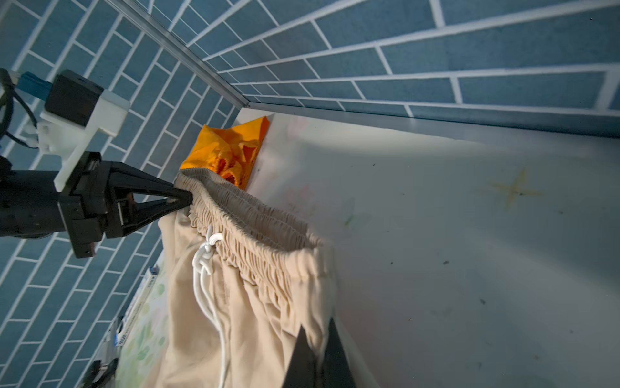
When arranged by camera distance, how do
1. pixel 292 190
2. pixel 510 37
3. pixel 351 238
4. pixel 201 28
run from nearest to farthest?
pixel 510 37
pixel 351 238
pixel 292 190
pixel 201 28

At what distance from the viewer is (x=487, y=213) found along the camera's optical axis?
0.600ft

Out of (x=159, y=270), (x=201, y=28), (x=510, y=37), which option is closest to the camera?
(x=510, y=37)

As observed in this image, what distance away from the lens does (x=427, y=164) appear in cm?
23.2

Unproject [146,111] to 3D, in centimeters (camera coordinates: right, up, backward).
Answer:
(-42.8, 21.4, -55.6)

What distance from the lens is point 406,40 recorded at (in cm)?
19.1

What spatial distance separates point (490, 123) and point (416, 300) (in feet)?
0.576

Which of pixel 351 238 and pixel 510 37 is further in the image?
pixel 351 238

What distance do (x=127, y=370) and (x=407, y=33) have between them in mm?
768

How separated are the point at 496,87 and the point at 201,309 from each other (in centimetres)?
34.2

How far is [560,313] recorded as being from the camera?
0.458ft

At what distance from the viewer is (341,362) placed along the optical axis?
0.066 meters

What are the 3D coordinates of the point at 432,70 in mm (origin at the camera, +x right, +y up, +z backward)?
(110, 114, -204)

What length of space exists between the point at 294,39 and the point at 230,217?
0.226m

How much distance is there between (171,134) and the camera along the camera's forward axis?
1.979ft

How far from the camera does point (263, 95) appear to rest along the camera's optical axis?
0.527 m

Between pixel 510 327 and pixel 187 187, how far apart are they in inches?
12.29

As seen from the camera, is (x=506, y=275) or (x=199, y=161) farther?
(x=199, y=161)

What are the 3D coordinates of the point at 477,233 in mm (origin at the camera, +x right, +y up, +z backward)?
(136, -25, -182)

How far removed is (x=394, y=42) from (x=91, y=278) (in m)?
0.856

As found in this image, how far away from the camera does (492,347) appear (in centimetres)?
15.3

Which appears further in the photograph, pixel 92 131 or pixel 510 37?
pixel 92 131

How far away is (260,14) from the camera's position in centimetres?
27.1
